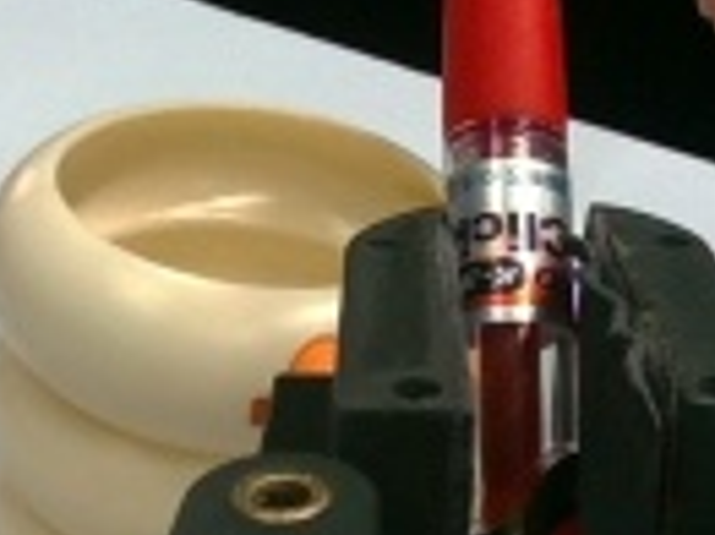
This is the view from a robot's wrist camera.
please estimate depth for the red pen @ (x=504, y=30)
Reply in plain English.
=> From the lens, the red pen @ (x=504, y=30) is about 9.8 centimetres away.
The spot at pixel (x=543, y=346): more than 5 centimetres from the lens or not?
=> yes
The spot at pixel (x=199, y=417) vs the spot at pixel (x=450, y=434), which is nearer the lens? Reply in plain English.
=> When the spot at pixel (x=199, y=417) and the spot at pixel (x=450, y=434) are compared by distance to the camera, the closer is the spot at pixel (x=450, y=434).
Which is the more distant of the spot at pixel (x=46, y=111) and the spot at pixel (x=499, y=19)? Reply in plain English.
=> Comparing the spot at pixel (x=499, y=19) and the spot at pixel (x=46, y=111), the more distant object is the spot at pixel (x=46, y=111).
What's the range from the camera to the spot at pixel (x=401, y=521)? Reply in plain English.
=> The z-distance from the camera to the spot at pixel (x=401, y=521) is 7.4 centimetres.
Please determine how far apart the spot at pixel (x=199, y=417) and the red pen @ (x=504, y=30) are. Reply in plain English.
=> The estimated distance from the red pen @ (x=504, y=30) to the spot at pixel (x=199, y=417) is 12.3 centimetres.
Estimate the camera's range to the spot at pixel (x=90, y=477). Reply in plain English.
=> From the viewpoint of this photo, the spot at pixel (x=90, y=477) is 22.0 centimetres away.
